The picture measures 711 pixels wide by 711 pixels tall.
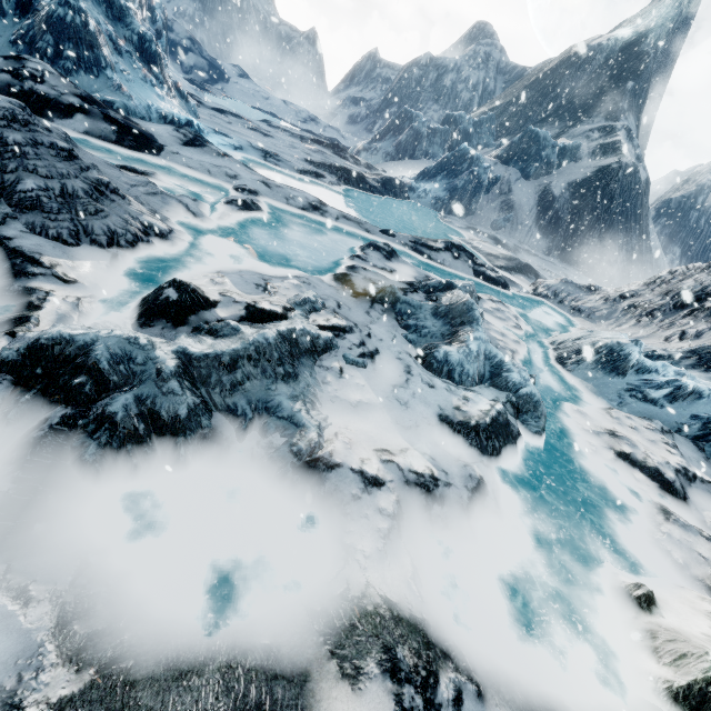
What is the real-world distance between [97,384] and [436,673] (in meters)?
4.12

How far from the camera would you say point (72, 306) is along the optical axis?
15.7 feet

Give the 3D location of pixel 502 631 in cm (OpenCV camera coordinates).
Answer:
(156, 293, 377)

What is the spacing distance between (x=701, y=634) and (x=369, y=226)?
1501cm

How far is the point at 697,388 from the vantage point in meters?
9.79

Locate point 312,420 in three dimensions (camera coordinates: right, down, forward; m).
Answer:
(-0.57, 0.86, 4.72)

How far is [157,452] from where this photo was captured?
3.70m

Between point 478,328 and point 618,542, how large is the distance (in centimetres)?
447

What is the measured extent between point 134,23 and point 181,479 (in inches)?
955

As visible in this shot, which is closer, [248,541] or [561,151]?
[248,541]

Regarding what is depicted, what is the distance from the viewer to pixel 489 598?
400cm

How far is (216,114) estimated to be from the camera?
2548 centimetres

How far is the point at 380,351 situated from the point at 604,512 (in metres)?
4.76

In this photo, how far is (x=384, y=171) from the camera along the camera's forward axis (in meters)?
40.5

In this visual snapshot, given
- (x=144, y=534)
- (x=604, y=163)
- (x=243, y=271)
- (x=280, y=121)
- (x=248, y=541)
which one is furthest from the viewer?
(x=280, y=121)

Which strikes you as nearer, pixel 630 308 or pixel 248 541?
pixel 248 541

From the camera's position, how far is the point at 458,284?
31.9ft

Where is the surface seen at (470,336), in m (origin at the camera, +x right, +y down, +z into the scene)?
(2.48, -0.42, 7.67)

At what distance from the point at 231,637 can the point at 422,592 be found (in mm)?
1887

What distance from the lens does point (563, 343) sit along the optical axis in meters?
11.8

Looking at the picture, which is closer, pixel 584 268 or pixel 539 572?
pixel 539 572

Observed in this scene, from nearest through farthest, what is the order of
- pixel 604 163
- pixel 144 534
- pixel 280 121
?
pixel 144 534
pixel 604 163
pixel 280 121

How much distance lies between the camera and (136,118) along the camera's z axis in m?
14.3
